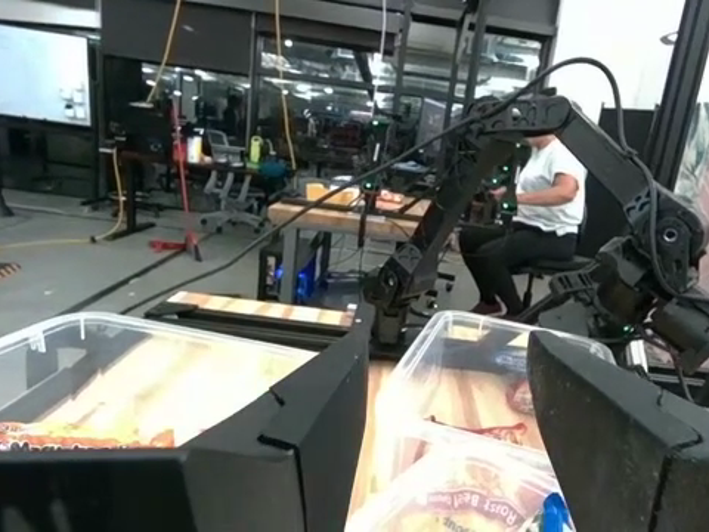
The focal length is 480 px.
How far forward along the gripper's axis does the red Maruchan packet near (x=3, y=436) sit relative to the gripper's fingertips (centimeters)?
12.0 cm

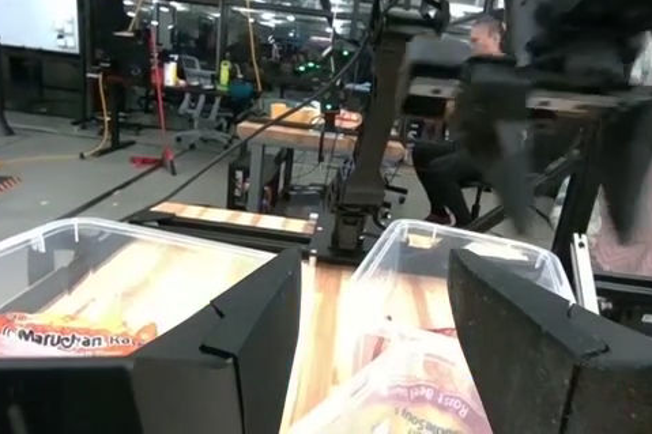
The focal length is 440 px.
How far forward along the gripper's axis does the red Maruchan packet near (x=64, y=332) sit relative to the gripper's fingertips (centimeters)?
15.2 cm

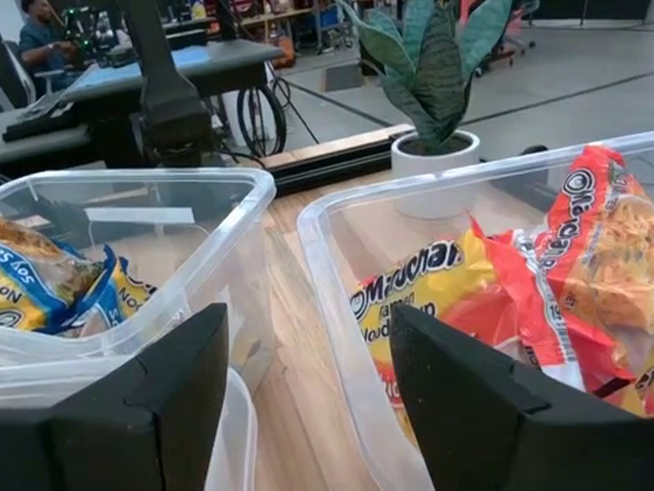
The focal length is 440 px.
How far forward along the gripper's axis does the red-and-yellow Maruchan packet near (x=606, y=247) sit relative to the gripper's fingertips (centimeters)?
9.6 cm

